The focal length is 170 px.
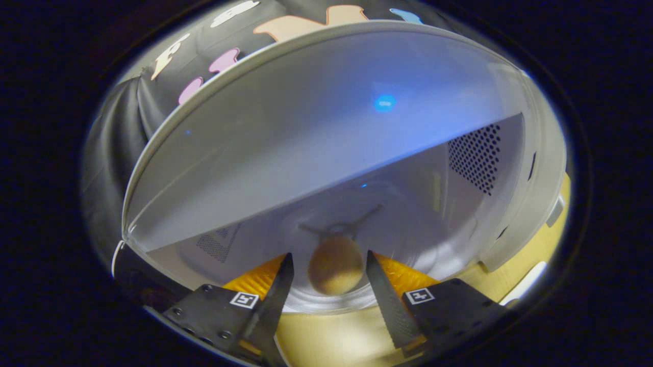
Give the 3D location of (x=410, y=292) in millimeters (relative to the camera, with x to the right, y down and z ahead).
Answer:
(50, 71, 68)

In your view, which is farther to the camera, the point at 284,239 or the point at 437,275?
the point at 284,239

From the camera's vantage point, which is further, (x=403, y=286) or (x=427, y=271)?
(x=427, y=271)

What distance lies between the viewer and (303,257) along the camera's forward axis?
0.693 ft

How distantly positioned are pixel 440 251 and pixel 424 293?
0.341 ft

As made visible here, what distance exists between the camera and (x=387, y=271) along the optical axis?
0.339 feet

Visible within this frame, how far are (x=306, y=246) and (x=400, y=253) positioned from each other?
135 mm

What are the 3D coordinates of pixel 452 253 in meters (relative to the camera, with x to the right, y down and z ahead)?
(0.140, 0.083, 0.126)

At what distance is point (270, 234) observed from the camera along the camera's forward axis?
27.0cm

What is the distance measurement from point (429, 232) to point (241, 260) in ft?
0.850

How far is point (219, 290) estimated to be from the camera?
0.065 meters

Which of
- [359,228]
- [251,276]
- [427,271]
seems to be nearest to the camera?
[251,276]

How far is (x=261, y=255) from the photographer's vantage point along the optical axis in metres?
0.223

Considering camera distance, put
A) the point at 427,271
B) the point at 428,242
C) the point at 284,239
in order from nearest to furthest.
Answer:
1. the point at 427,271
2. the point at 428,242
3. the point at 284,239

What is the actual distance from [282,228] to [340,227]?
0.110 metres

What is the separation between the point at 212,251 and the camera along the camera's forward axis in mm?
160

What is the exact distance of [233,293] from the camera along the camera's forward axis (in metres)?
0.067

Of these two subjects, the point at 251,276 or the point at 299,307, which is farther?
the point at 299,307

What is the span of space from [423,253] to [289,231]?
21.5 cm

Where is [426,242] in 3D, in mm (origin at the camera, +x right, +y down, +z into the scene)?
(118, 73, 157)

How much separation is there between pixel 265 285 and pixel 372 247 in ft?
0.466

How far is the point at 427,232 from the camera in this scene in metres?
0.166

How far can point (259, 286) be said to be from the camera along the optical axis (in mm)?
85
